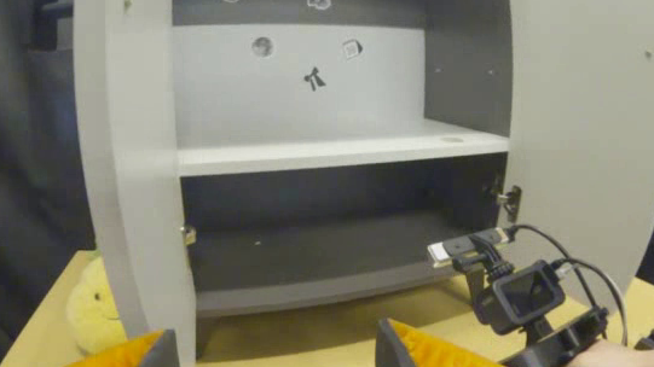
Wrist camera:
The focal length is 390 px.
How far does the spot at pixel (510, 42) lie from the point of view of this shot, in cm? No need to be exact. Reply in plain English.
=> The spot at pixel (510, 42) lies at roughly 48 cm from the camera.
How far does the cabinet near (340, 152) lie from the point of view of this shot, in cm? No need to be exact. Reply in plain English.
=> The cabinet near (340, 152) lies at roughly 44 cm from the camera.
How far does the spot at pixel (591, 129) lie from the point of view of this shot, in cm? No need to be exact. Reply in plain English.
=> The spot at pixel (591, 129) lies at roughly 38 cm from the camera.
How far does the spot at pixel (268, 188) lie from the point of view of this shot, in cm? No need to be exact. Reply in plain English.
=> The spot at pixel (268, 188) lies at roughly 71 cm from the camera.
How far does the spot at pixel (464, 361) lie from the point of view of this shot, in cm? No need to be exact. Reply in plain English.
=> The spot at pixel (464, 361) lies at roughly 11 cm from the camera.
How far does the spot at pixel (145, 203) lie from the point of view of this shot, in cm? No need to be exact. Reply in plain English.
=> The spot at pixel (145, 203) lies at roughly 21 cm from the camera.
